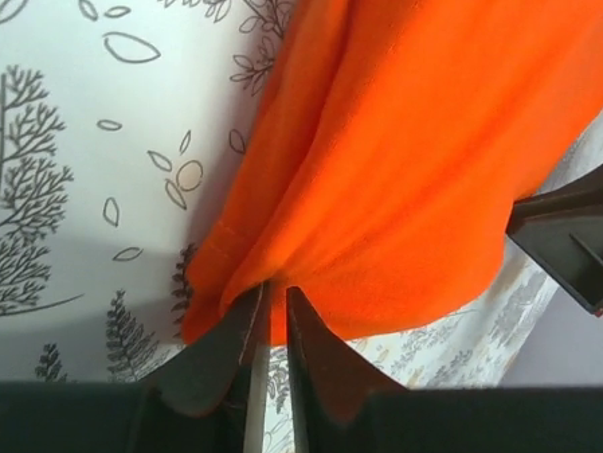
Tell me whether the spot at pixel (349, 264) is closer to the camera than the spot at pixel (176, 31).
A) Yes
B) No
B) No
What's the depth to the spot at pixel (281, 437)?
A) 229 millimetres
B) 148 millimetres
A) 229 millimetres
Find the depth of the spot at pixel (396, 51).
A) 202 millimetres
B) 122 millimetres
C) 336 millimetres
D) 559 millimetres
B) 122 millimetres
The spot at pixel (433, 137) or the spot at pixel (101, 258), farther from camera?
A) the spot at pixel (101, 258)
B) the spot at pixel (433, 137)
B) the spot at pixel (433, 137)
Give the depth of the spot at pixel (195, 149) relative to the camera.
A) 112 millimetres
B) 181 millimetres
A) 112 millimetres
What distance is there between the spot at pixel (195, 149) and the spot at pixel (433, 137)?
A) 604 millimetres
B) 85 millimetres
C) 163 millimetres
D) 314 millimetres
B) 85 millimetres
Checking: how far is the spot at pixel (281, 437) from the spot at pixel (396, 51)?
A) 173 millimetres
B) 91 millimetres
A) 173 millimetres
